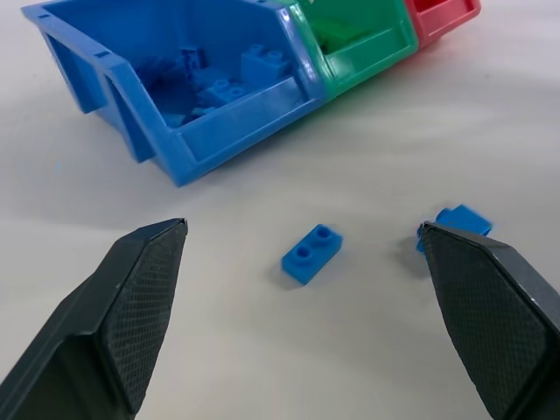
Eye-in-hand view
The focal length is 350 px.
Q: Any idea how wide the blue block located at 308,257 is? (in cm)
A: 1.7 centimetres
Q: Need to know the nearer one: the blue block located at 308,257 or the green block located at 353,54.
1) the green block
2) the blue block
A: 2
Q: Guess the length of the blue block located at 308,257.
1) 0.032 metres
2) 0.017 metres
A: 1
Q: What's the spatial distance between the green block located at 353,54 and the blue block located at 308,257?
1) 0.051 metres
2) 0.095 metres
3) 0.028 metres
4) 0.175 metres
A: 4
